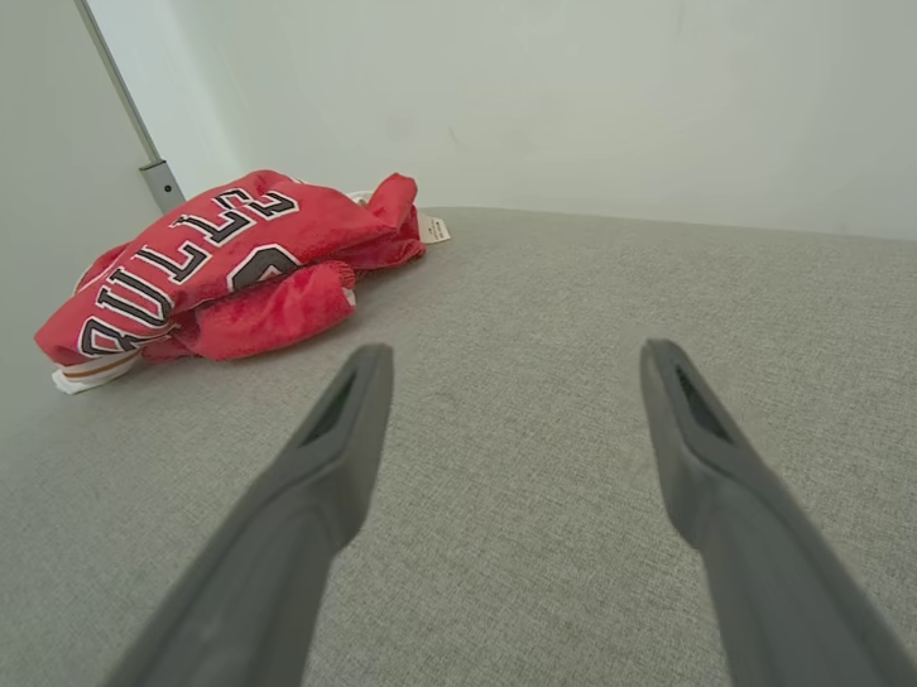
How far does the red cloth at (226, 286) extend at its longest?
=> 10.3 inches
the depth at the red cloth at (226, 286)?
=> 14.8 inches
